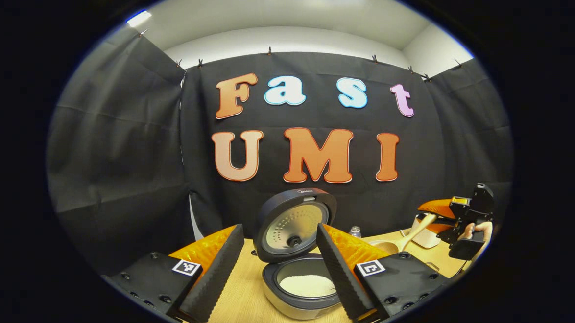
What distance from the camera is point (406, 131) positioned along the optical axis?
743 mm

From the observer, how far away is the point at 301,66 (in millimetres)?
792

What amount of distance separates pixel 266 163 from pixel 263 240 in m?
0.53

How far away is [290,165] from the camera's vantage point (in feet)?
2.57

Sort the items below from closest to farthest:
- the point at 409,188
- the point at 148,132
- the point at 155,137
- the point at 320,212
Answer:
the point at 320,212 < the point at 148,132 < the point at 155,137 < the point at 409,188

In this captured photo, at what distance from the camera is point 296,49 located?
81.9cm

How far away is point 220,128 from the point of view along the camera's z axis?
81.9 centimetres

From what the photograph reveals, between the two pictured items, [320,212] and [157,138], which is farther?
[157,138]

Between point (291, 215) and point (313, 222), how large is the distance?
0.09 m

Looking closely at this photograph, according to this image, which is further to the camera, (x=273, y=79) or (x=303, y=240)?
(x=273, y=79)

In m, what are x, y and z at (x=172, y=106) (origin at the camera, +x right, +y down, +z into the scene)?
(-0.723, -0.403, 0.741)

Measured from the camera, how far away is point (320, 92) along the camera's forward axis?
2.568 feet

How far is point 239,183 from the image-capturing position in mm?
827

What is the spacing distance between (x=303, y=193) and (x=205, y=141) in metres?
0.79

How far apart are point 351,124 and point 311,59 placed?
1.781 feet

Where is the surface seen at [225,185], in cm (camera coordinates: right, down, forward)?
(-35.5, 15.5, 83.9)

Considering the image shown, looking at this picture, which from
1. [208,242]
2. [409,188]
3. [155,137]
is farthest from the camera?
[409,188]

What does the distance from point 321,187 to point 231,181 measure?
0.49 m

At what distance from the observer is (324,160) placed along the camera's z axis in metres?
0.77

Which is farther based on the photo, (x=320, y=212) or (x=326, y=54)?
(x=326, y=54)

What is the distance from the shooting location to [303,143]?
77.8cm

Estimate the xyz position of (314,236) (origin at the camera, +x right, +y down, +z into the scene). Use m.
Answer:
(0.080, 0.244, 0.402)

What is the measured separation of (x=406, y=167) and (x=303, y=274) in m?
0.84
